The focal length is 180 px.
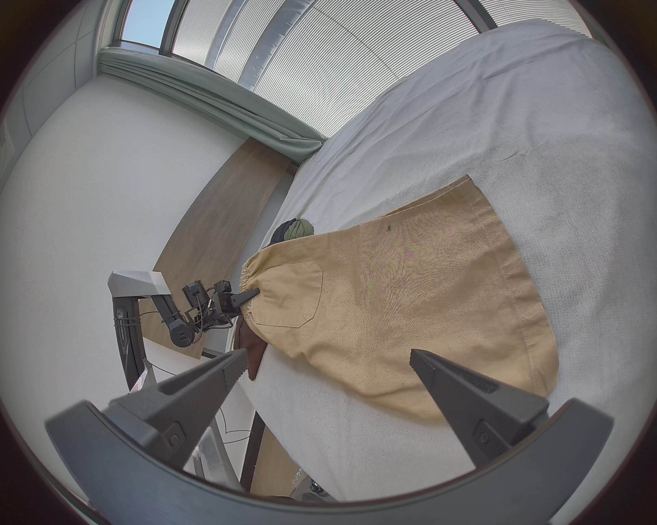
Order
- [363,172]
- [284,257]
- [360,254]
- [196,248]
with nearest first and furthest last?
[360,254], [284,257], [363,172], [196,248]

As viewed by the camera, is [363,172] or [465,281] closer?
[465,281]

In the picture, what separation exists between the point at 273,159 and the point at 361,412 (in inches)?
59.06

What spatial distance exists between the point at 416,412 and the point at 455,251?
0.576 feet

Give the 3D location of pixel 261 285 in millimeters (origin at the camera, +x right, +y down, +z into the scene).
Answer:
(-132, 44, 341)

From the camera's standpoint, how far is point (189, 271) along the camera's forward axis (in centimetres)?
77.5

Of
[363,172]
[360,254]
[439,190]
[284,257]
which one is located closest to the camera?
[439,190]

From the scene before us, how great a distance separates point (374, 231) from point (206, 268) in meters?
0.914

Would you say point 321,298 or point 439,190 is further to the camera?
point 321,298

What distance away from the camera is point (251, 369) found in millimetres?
430

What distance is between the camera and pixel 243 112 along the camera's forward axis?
35.90 inches

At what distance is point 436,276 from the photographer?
0.602ft

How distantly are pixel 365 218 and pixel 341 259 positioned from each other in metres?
0.106

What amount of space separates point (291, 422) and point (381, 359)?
213 mm

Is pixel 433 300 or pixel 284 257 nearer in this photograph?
pixel 433 300

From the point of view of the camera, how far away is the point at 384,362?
0.184 metres

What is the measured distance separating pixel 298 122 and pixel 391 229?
4.051 ft

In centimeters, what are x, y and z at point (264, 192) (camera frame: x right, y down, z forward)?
(-43.4, -48.8, 113.2)

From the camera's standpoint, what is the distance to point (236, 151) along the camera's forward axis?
3.460 feet

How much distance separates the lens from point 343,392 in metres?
0.204

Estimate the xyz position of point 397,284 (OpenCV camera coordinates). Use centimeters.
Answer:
(8.9, 2.7, 21.8)

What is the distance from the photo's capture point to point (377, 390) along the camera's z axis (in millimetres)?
168

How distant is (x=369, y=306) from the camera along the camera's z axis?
234mm
